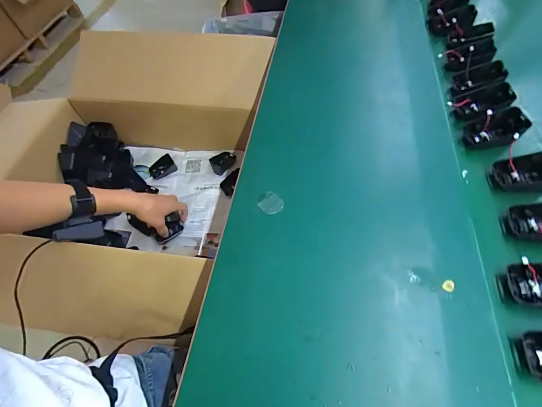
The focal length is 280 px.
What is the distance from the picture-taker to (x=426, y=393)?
250mm

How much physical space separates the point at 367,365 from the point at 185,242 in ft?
1.583

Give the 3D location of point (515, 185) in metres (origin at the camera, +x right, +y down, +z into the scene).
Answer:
(0.299, -0.021, 0.348)

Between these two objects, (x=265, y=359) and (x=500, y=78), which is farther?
(x=500, y=78)

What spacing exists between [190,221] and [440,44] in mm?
636

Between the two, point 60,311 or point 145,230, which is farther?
point 145,230

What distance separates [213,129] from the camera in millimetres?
698

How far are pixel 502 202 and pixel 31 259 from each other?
2.334 feet

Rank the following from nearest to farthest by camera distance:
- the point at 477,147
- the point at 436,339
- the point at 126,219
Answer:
the point at 436,339
the point at 477,147
the point at 126,219

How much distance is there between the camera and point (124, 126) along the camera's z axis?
2.463 feet

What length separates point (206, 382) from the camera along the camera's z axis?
0.961 feet

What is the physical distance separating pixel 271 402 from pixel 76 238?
421mm

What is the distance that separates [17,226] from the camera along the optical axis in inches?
16.15

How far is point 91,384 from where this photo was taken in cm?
33.1

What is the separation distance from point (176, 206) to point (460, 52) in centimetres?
60.6

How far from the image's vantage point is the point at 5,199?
0.389 m

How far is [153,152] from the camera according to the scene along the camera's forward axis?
797 mm

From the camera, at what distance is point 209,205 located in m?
0.691

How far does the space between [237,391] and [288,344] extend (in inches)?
2.65

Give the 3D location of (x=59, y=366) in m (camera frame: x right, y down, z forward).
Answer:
(-0.253, 0.194, 0.340)

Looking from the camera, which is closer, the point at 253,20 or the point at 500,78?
the point at 500,78

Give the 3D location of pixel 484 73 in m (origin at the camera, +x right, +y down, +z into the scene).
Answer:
(0.330, -0.201, 0.439)

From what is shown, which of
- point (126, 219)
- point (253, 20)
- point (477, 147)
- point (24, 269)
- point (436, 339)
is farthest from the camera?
point (253, 20)
